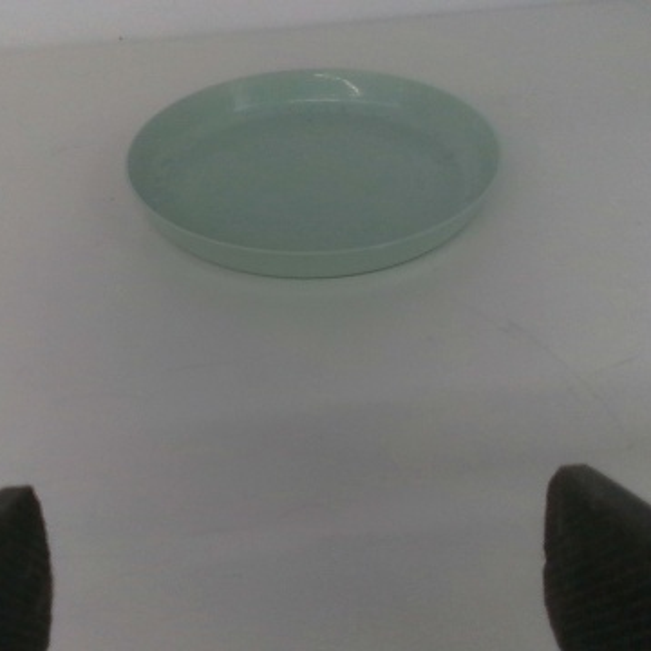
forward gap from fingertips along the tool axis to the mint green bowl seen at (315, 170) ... 33.1 centimetres.
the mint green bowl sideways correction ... Right by 1.7 centimetres.
